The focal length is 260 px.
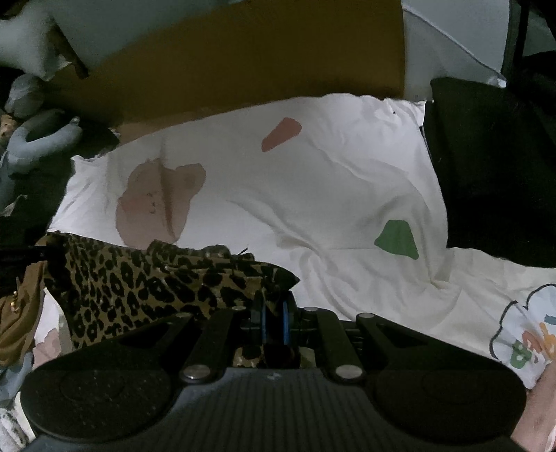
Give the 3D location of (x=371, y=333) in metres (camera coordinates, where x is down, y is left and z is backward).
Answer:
(0.031, -0.032, -0.078)

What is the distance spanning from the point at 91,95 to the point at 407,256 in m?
0.83

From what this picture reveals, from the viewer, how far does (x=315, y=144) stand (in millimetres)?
348

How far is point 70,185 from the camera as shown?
1.583 feet

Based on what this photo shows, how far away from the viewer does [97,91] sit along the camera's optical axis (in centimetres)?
51.5

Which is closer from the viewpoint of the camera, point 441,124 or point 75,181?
point 441,124

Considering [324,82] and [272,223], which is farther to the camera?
[324,82]

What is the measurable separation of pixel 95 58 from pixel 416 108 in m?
0.77

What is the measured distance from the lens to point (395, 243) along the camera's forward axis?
25.1 centimetres

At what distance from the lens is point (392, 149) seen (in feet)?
1.00

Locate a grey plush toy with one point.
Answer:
[38,138]

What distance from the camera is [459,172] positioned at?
0.23 metres

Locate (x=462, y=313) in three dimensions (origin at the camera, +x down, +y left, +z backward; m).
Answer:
(0.069, -0.171, -0.187)

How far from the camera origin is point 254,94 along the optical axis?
45.6 cm

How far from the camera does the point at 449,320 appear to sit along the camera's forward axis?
0.19m

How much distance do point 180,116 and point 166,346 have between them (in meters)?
0.59

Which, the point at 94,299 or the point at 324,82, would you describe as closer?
the point at 94,299

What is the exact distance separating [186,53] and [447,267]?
555 mm

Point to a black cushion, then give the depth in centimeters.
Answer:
[493,167], 21.4 centimeters
